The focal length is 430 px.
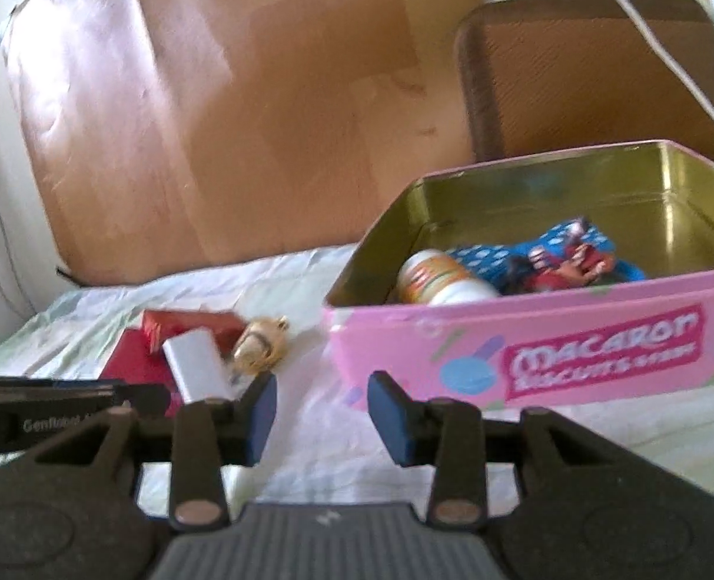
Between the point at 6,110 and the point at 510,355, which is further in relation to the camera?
the point at 6,110

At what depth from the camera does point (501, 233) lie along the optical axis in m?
0.446

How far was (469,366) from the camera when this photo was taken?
21.9 centimetres

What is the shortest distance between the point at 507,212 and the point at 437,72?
0.178m

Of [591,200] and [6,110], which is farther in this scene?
[6,110]

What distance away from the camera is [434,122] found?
0.484 m

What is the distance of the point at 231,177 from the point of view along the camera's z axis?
0.549 metres

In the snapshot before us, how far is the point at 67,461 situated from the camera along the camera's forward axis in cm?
6.6

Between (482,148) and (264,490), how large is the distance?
42.5cm

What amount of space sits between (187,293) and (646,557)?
0.578 metres

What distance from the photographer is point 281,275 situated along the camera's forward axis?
515 millimetres

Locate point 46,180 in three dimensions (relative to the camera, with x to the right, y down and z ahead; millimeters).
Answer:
(-544, -192, 614)

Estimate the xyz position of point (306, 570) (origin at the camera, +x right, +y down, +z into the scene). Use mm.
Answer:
(-6, 34, 46)

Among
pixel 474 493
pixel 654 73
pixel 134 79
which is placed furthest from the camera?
pixel 134 79

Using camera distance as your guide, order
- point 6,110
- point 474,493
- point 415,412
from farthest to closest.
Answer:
1. point 6,110
2. point 415,412
3. point 474,493

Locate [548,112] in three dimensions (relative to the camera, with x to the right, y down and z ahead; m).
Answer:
(0.219, -0.198, 0.435)

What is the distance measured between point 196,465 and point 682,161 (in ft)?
1.569

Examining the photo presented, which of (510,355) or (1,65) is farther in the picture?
(1,65)

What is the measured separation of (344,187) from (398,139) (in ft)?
0.305

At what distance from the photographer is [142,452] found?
0.080 meters

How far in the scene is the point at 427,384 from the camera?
0.765 ft

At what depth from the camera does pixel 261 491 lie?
8.31 inches

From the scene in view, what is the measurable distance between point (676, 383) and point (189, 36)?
0.601 metres
